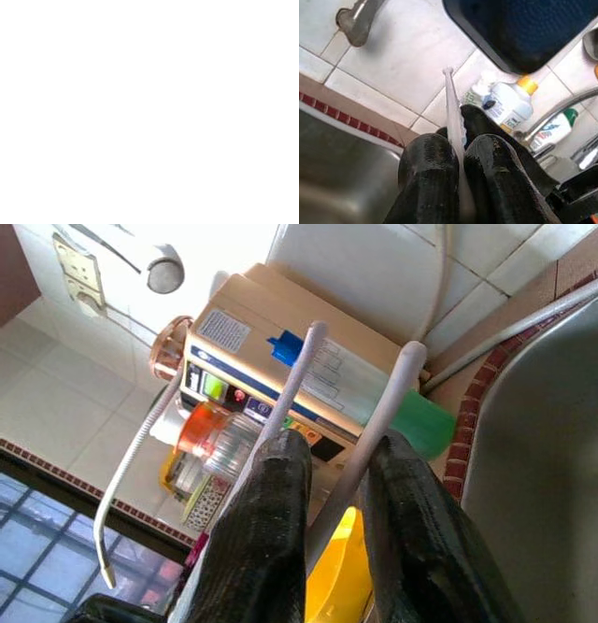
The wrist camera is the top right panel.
Is the point at <382, 51> less than 73 centimetres out from the lens? yes
Can you tell me which is farther away, the point at <518, 105> or the point at <315, 21>? the point at <518, 105>
Checking: how far is the point at <326, 95> from my camera right now? No need to be exact. 50 centimetres
